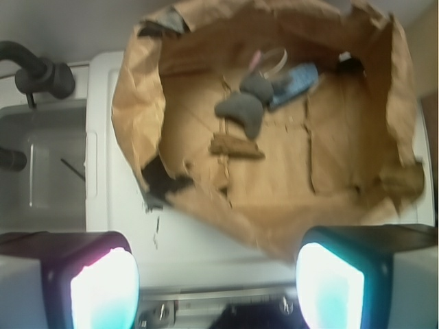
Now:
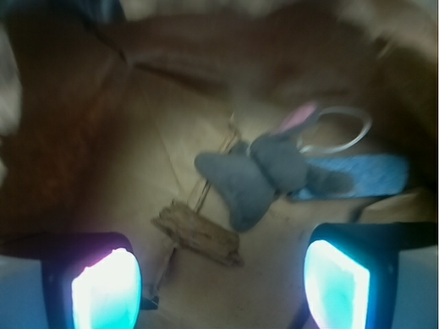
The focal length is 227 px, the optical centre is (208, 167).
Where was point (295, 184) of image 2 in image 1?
[269, 92]
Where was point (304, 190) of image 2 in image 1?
[274, 97]
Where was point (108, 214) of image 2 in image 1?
[175, 165]
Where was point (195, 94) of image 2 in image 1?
[197, 79]
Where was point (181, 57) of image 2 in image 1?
[184, 61]
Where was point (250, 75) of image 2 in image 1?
[224, 55]
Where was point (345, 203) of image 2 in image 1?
[298, 100]
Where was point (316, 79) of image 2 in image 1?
[256, 43]
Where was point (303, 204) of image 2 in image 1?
[277, 109]
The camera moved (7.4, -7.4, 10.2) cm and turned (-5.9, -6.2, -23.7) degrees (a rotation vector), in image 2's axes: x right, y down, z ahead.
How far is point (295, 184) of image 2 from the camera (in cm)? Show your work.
In image 1: (269, 92)
Lens distortion: small
With the camera's turn undone = (269, 92) rotated by (5.9, 6.2, 23.7) degrees = (331, 101)
Disparity in y = 101 − 184 = -83 px
Pixels from centre = 101 − 167 = -66 px
Depth = (focal length × move down − pixels from centre × move ahead) / disparity = (227 × (-7.4) − (-66) × 10.2) / (-83) = (-1679.8 − (-673.2)) / (-83) = -1006.6 / (-83) = 12.1 cm
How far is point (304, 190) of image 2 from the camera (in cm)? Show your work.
In image 1: (274, 97)
Lens distortion: small
With the camera's turn undone = (274, 97) rotated by (5.9, 6.2, 23.7) degrees = (333, 108)
Disparity in y = 108 − 190 = -82 px
Pixels from centre = 108 − 167 = -59 px
Depth = (focal length × move down − pixels from centre × move ahead) / disparity = (227 × (-7.4) − (-59) × 10.2) / (-82) = (-1679.8 − (-601.8)) / (-82) = -1078 / (-82) = 13.1 cm
